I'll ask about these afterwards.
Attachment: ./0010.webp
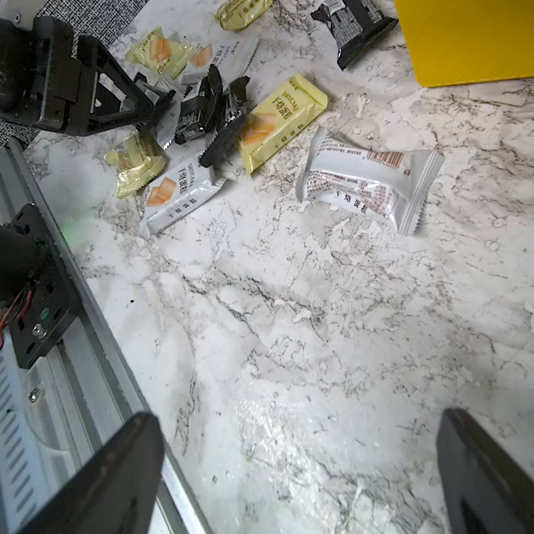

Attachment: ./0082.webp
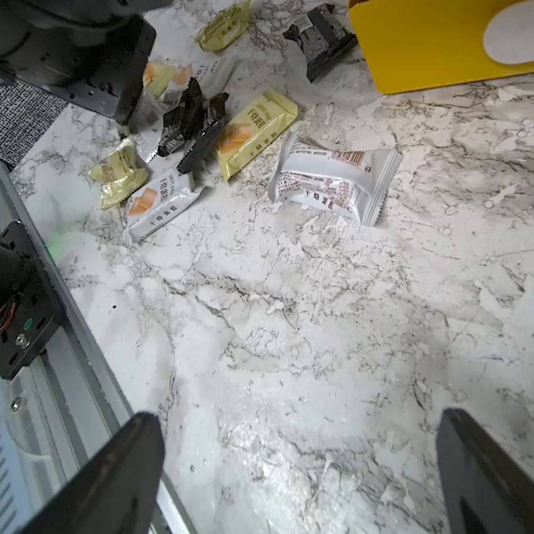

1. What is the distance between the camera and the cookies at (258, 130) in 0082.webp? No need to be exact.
approx. 32 centimeters
